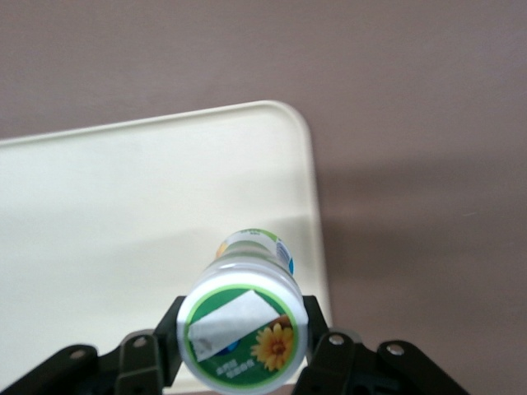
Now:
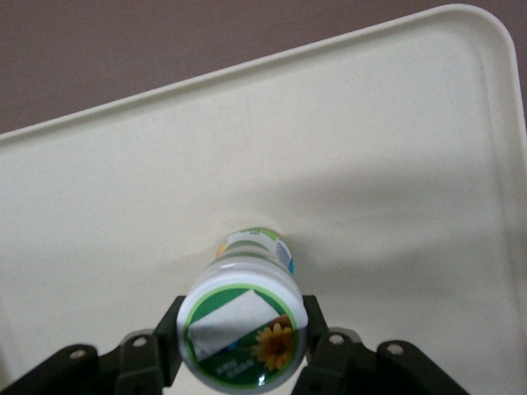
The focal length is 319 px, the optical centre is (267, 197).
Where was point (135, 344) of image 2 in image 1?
on the gripper
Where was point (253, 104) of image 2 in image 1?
[137, 144]
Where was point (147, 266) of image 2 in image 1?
[60, 248]
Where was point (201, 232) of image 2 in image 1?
[99, 228]
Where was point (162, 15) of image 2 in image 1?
[76, 74]
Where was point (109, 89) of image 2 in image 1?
[36, 121]
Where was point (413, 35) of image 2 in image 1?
[246, 112]
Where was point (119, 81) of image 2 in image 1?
[43, 116]
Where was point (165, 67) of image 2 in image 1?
[77, 111]
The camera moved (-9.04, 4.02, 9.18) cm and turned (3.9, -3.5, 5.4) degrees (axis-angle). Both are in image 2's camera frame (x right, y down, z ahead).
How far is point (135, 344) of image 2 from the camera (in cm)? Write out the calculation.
Match in image 1: it moves with the camera, so can't triangulate
Estimated depth ≈ 10.4 cm
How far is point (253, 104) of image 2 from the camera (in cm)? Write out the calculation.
Match in image 1: (137, 144)
Lens distortion: small
Without the rotation = (137, 144) rotated by (-3.9, 3.5, -5.4) degrees = (157, 178)
Shift in x = 157 − 253 = -96 px
Pixels from centre = 157 − 267 = -110 px
Depth = (focal length × move right − pixels from centre × move ahead) / shift = (319 × (-9.04) − (-110) × 9.18) / (-96) = (-2883.76 − (-1009.8)) / (-96) = -1873.96 / (-96) = 19.5 cm
